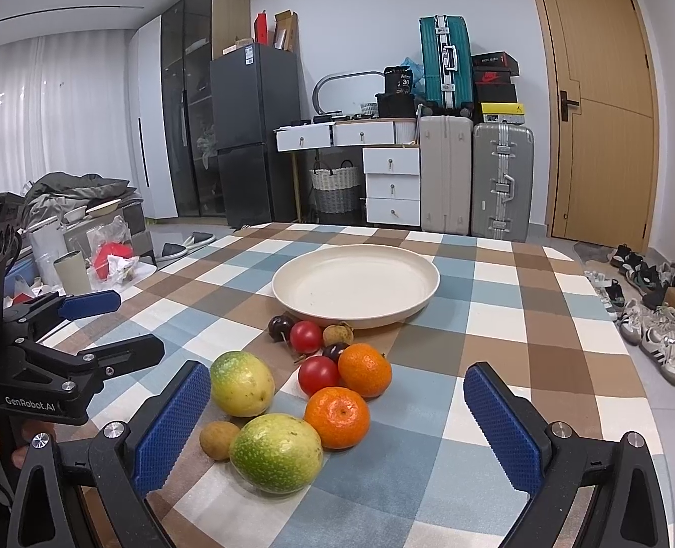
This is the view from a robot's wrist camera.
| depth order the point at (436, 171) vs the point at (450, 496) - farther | The point at (436, 171) |
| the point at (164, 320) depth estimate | 34 centimeters |
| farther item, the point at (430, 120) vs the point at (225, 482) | The point at (430, 120) |
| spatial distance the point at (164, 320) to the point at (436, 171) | 161 centimeters |
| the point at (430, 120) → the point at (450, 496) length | 173 centimeters |
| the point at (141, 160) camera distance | 276 centimeters |
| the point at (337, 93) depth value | 205 centimeters |
